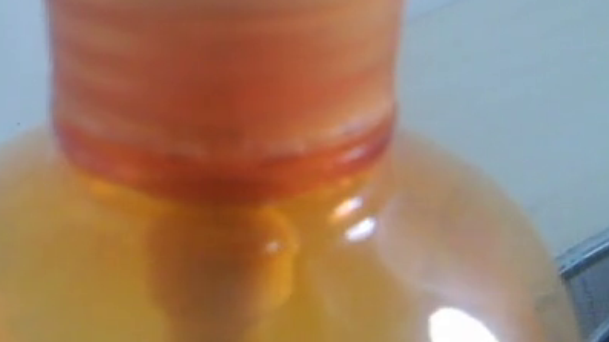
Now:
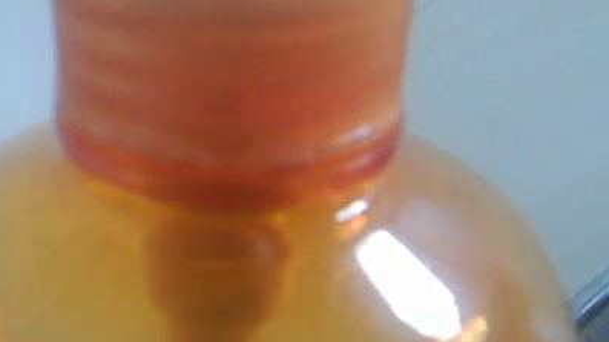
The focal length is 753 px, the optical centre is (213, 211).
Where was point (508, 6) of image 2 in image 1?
[588, 0]
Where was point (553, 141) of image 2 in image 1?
[601, 132]
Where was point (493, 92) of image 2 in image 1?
[555, 78]
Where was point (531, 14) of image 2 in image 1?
out of view
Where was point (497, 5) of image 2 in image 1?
out of view
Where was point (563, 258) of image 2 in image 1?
[587, 237]
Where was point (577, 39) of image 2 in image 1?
out of view
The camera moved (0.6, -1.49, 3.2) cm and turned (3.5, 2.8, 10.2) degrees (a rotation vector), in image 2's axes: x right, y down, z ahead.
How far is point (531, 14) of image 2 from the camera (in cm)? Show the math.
Match in image 1: out of view, so can't triangulate
Depth by eye ~ 45.4 cm
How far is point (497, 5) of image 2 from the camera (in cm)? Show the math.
Match in image 1: out of view, so can't triangulate
Depth by eye ~ 47.6 cm
